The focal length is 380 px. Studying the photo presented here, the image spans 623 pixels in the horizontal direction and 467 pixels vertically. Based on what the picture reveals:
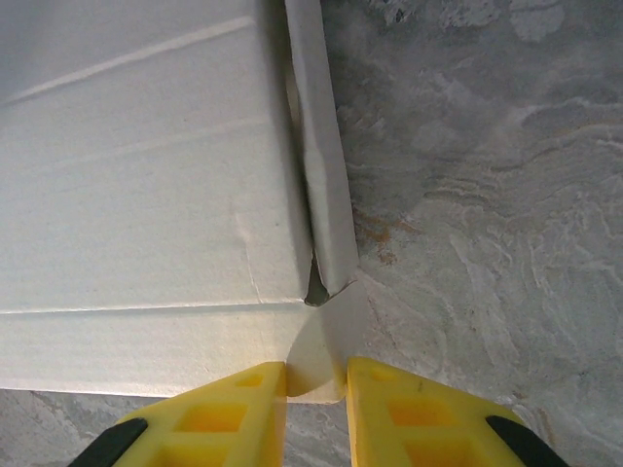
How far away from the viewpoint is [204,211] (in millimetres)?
95

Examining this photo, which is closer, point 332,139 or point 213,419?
point 213,419

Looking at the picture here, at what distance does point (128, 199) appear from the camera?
10.4 centimetres

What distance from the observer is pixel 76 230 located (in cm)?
11.2

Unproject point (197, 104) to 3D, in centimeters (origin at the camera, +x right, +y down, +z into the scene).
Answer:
(-2.8, -3.1, 9.1)

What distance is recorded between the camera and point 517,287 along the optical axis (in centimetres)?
10.5

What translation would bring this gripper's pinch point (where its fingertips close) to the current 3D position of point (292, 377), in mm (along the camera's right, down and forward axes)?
(-6, 0, 0)

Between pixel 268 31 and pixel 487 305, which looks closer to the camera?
pixel 268 31

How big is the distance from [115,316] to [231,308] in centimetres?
4.0

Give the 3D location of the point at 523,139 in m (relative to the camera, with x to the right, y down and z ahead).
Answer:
(0.056, -0.025, 0.101)

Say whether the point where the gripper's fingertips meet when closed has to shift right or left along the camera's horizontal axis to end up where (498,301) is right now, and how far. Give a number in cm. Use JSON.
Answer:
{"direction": "right", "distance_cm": 5.2}

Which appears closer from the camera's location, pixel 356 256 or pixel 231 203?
pixel 231 203

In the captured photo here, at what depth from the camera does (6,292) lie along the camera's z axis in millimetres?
126

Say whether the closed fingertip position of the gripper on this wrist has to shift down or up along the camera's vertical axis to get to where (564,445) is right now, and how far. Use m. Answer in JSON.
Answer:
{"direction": "down", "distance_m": 0.024}

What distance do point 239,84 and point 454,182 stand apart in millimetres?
64

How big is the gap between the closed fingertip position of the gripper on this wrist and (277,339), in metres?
0.014

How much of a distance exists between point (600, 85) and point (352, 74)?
0.210 ft

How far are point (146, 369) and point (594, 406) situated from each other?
0.408ft

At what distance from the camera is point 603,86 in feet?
0.307

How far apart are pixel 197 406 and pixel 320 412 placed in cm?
7.2

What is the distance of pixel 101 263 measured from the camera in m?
0.110

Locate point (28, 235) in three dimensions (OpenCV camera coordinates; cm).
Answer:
(-9.0, 0.1, 11.9)

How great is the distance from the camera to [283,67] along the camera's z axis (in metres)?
0.085

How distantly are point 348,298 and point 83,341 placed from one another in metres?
0.083

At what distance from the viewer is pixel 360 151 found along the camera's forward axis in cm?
11.7
